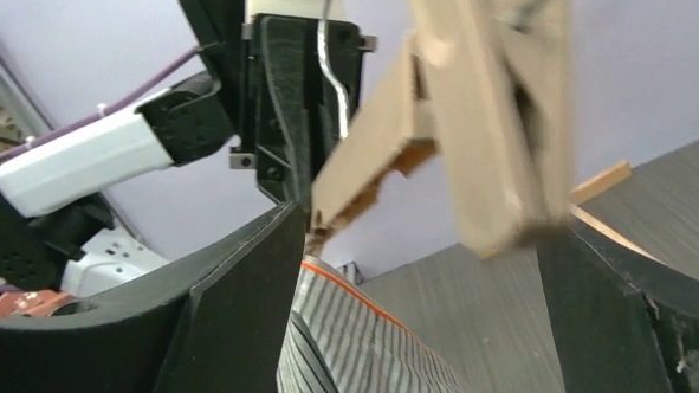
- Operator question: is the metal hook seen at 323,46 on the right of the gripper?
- no
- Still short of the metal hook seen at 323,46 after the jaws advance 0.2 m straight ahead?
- no
